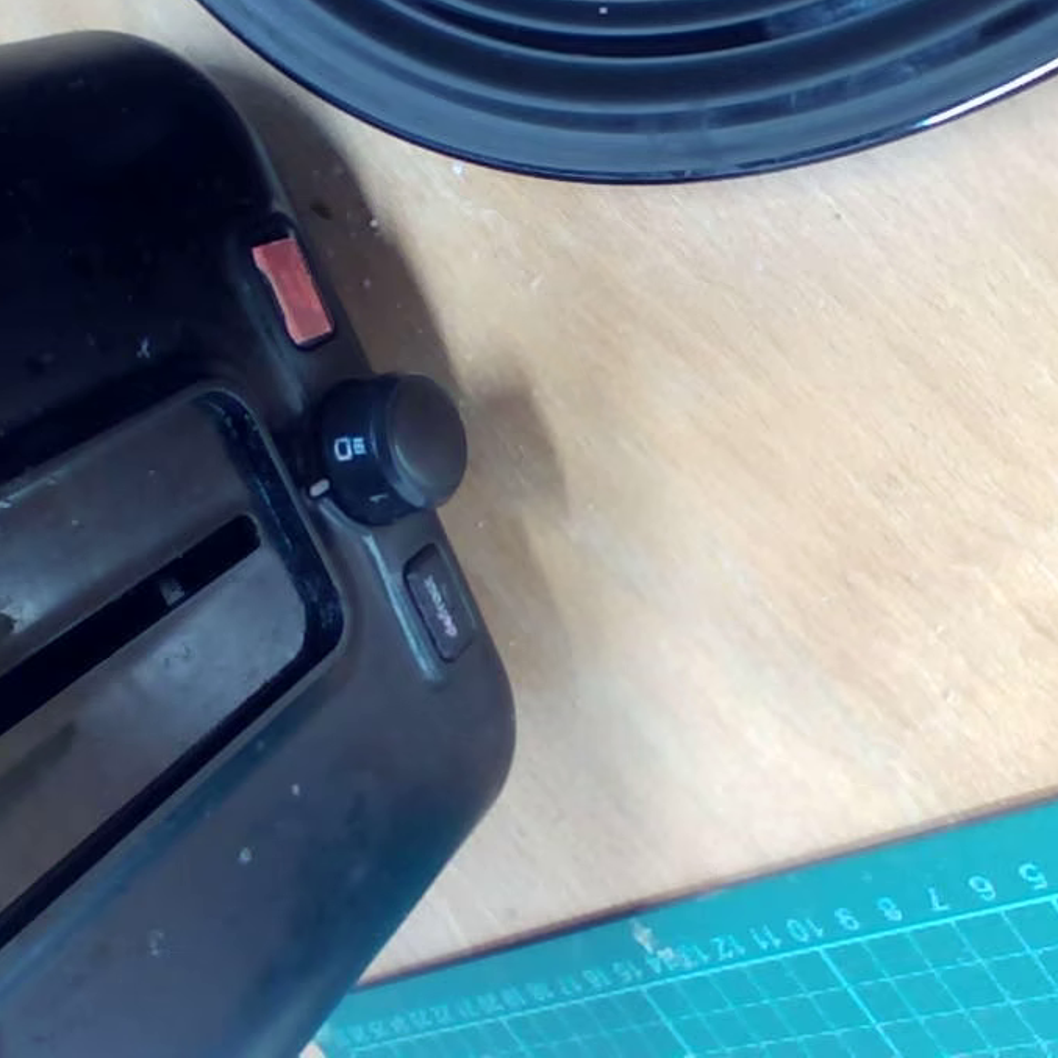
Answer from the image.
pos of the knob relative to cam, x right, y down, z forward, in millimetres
(-11, -22, 276)
